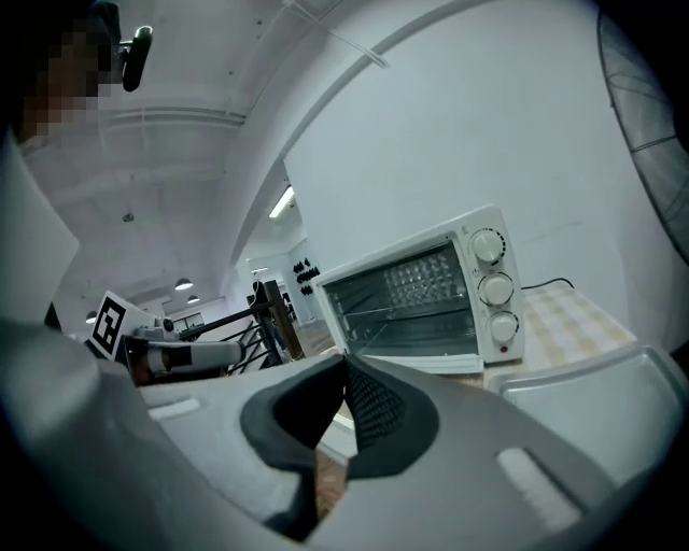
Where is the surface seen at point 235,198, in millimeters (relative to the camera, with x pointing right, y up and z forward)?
(-1672, 1174, 2038)

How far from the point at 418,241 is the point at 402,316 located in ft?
1.214

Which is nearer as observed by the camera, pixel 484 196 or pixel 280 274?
pixel 484 196

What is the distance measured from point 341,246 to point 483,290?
86.7 cm

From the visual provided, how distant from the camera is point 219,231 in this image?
3.137 m

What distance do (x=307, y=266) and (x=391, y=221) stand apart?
4024mm

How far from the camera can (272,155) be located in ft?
3.975

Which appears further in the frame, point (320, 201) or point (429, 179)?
point (320, 201)

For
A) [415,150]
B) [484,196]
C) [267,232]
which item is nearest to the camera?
[484,196]

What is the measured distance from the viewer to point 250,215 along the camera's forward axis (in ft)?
6.206

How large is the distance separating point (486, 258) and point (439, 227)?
0.081 metres

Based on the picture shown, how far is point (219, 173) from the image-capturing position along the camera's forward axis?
7.780ft

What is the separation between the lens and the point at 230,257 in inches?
114.44

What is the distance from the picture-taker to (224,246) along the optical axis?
299.0 cm

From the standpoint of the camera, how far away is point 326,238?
3.546 feet

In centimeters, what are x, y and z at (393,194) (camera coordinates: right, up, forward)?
(23.0, 39.6, 71.9)

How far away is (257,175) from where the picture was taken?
1.459m

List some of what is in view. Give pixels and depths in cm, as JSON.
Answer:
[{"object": "rack", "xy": [401, 315], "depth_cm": 55.4}]
